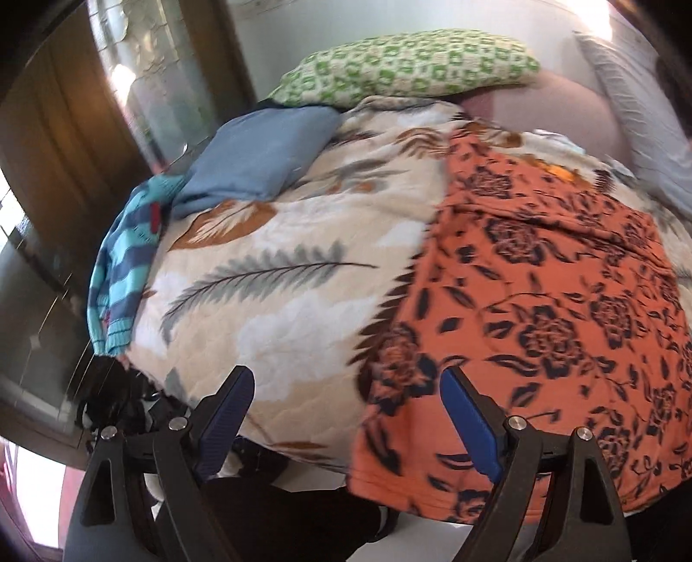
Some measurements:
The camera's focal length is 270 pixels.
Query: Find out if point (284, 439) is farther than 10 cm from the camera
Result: Yes.
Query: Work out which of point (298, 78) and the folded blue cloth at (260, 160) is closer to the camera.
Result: folded blue cloth at (260, 160)
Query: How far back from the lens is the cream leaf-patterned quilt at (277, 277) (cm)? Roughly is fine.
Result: 27
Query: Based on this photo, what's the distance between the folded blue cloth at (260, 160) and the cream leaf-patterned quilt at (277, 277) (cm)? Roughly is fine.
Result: 22
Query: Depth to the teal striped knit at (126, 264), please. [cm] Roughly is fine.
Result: 29
